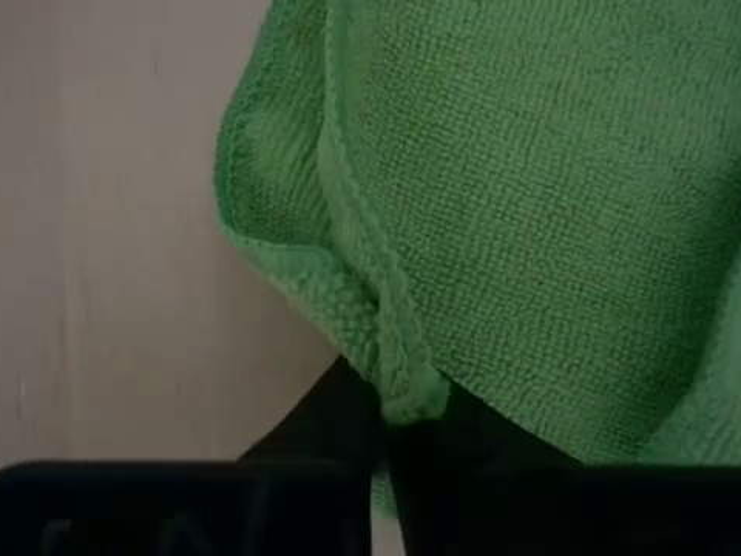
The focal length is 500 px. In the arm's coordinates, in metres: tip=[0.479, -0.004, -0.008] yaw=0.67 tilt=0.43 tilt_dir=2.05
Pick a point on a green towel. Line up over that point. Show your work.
Green towel: at (522, 187)
Where the gripper would land: (385, 370)
Offset right in the picture ≈ 0.028 m
Offset up in the picture ≈ 0.039 m
Picture right, in the arm's axes = (cos(yaw), sin(yaw)) = (cos(0.67), sin(0.67)) = (0.784, 0.621)
Picture up, in the arm's axes = (-sin(yaw), cos(yaw)) = (-0.621, 0.784)
Move = offset right × picture right + offset up × picture up = 0.028 × (0.784, 0.621) + 0.039 × (-0.621, 0.784) = (-0.002, 0.048) m
New position = tip + move = (0.479, -0.004) + (-0.002, 0.048) = (0.477, 0.044) m
Distance to move = √((-0.002)² + 0.048²) = 0.048 m
Already lined up (within 0.02 m)? 0.048 ≥ 0.02, so no
